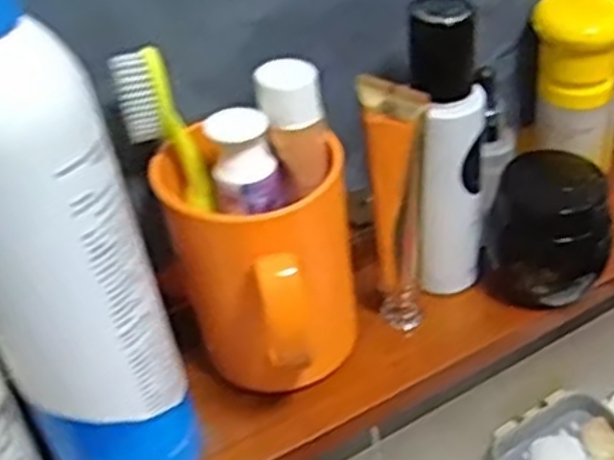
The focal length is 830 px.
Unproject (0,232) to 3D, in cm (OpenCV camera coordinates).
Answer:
(-9.3, 0.2, 30.3)

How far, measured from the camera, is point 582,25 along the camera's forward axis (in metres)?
0.446

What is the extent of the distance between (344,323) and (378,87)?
0.404 ft

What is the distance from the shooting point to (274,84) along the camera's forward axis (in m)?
0.373

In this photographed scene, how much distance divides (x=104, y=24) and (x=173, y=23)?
0.028 meters

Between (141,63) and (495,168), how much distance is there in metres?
0.194

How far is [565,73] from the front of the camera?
455 millimetres

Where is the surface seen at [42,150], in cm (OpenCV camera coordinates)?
(-7.6, -2.3, 29.0)

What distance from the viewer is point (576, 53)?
44.4 centimetres

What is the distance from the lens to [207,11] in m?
0.384

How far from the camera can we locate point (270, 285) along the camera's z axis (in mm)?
340

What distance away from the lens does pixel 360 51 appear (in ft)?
1.422

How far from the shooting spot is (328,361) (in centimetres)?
43.3

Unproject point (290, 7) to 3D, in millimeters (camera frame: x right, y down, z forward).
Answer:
(-3, -101, 403)

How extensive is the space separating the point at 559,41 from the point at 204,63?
18.6cm

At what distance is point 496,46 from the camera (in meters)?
0.463
